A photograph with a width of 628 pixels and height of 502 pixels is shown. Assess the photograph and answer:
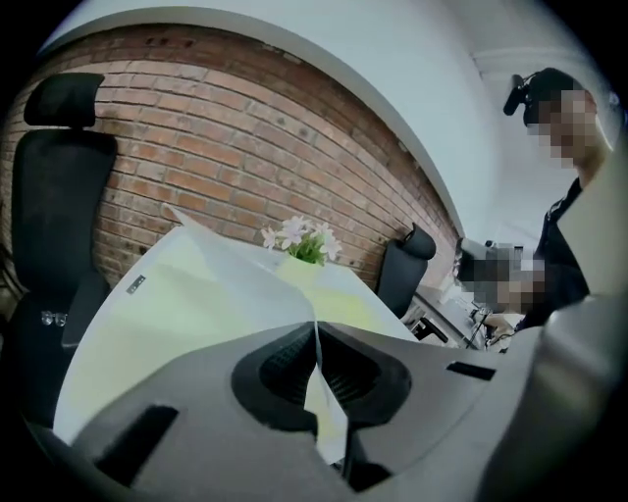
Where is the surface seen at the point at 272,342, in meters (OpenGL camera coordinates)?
(-0.022, -0.052, -0.072)

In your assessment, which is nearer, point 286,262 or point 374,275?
point 286,262

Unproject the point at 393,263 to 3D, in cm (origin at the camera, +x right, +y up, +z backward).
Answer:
(45.2, -7.8, -75.9)

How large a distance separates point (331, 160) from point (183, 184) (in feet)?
1.744

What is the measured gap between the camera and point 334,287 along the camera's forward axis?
21.23 inches

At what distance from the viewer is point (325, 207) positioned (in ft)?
1.950

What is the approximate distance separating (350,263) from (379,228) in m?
0.246

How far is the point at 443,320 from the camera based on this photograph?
73.6 cm

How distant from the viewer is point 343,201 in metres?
0.612

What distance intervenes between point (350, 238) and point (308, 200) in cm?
29.6

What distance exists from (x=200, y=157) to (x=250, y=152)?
0.164 m

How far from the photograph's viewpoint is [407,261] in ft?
2.665

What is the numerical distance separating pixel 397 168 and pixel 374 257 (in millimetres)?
514

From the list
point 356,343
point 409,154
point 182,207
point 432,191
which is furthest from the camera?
point 432,191

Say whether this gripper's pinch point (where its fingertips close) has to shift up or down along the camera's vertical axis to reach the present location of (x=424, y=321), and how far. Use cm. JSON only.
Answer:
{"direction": "down", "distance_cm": 45.1}

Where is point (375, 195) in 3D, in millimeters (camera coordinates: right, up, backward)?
(301, 259, -656)

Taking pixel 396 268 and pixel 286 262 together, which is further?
pixel 396 268

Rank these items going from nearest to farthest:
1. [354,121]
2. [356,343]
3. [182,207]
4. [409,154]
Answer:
[356,343], [182,207], [354,121], [409,154]

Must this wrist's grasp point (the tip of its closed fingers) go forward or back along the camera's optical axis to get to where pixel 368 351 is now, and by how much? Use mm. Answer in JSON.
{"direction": "back", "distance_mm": 48}

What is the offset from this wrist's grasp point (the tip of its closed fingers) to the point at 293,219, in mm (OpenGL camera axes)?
(-64, 144, -324)

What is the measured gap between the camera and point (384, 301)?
79.1 centimetres

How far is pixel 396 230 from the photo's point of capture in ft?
2.717

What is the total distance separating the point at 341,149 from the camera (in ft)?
1.653

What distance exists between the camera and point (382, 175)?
24.26 inches

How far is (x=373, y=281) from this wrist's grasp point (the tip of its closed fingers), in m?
0.969

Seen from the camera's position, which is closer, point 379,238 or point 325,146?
point 325,146

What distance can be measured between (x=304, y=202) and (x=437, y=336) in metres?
1.242
